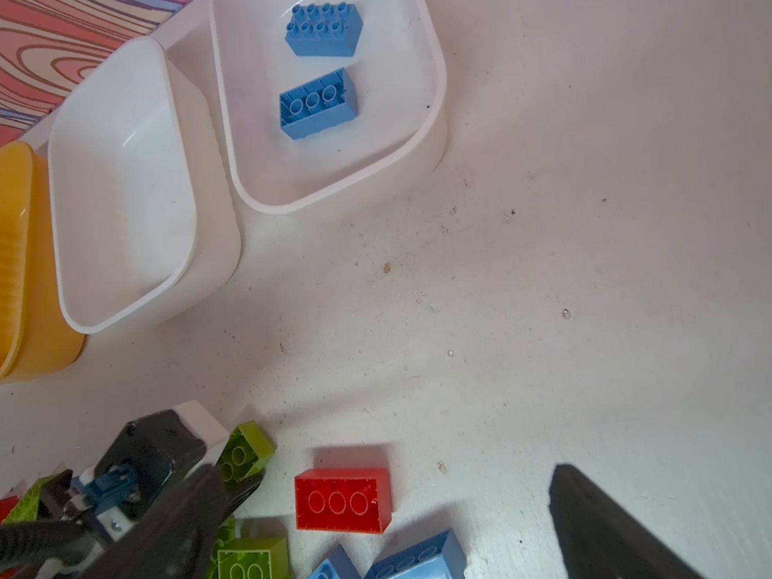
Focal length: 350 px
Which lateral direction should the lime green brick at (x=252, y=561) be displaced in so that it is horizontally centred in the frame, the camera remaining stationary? right
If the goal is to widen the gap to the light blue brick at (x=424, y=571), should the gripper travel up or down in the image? up
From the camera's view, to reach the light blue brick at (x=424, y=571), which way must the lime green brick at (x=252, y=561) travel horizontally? right
